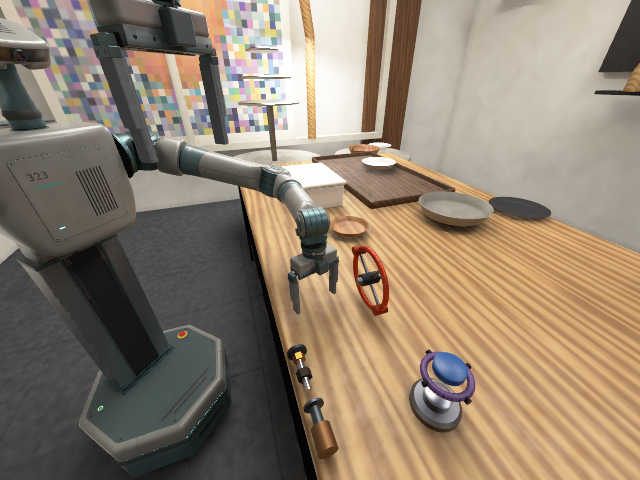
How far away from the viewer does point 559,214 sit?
2983mm

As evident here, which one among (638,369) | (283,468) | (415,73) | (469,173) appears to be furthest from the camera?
(469,173)

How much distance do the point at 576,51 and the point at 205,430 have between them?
4.342 m

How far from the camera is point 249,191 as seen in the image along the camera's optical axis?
1.671 metres

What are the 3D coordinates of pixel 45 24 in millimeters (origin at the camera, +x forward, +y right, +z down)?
(2193, -2311, -1815)

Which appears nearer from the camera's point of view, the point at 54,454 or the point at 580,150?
the point at 54,454

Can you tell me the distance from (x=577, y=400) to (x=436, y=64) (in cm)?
431.5

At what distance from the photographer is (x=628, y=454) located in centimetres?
48.8

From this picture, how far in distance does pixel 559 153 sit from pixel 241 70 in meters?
3.597

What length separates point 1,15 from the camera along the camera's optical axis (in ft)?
7.237

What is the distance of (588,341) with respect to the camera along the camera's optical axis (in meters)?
0.698

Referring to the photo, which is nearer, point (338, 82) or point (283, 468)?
point (283, 468)

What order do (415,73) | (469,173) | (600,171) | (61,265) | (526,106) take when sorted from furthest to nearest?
(469,173), (415,73), (526,106), (600,171), (61,265)

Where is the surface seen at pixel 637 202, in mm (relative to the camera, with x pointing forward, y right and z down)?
(2388, 2911, -344)

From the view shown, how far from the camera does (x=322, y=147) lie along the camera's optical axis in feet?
12.121

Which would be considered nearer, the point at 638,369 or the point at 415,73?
the point at 638,369

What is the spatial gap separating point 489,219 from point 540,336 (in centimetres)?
74.5

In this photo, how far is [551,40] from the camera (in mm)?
2767

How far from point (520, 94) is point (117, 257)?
4253 millimetres

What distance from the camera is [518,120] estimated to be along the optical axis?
10.542 feet

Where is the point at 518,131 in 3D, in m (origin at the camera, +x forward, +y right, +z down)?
(3.236, 2.467, -1.348)

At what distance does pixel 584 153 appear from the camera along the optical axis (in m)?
2.678

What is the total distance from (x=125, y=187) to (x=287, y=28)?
287.2 cm
